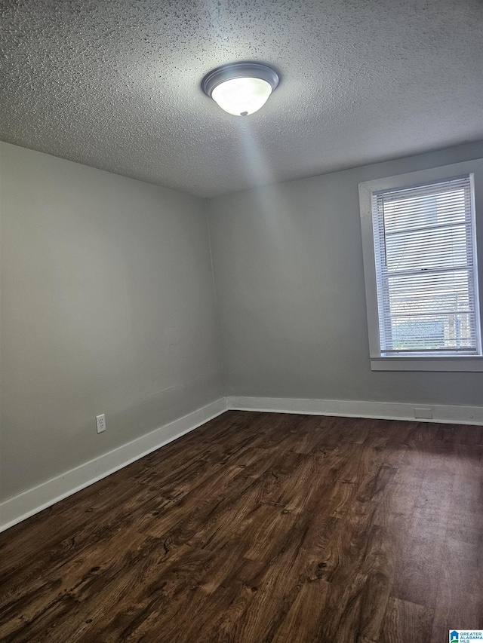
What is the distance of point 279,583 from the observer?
1.84m

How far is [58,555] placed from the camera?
2223mm

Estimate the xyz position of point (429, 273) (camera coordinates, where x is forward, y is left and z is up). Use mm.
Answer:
(3744, -1689, 433)

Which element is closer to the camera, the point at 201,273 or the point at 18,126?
the point at 18,126

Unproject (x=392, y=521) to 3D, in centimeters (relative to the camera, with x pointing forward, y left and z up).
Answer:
(225, -81, -108)

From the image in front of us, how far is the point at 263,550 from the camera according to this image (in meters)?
2.10

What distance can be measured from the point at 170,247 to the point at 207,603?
3.08 meters

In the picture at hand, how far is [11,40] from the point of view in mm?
1686

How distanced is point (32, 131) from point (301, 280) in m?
2.70

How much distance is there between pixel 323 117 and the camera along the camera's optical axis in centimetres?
274

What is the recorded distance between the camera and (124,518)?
100 inches

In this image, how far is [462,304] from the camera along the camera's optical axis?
12.0ft

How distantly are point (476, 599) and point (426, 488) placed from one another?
975 millimetres

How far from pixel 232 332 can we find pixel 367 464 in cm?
220

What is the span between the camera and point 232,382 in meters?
4.79

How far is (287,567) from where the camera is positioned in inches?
76.5

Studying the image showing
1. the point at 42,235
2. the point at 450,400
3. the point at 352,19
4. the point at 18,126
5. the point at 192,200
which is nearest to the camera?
the point at 352,19

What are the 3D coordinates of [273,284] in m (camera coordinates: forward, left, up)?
(4.46, -0.34, 0.40)

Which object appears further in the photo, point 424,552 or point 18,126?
point 18,126

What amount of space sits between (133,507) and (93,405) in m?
0.88

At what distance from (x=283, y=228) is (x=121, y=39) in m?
2.78

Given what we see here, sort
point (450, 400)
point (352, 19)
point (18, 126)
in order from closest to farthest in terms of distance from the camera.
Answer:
point (352, 19), point (18, 126), point (450, 400)

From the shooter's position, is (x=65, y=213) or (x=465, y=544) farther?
(x=65, y=213)
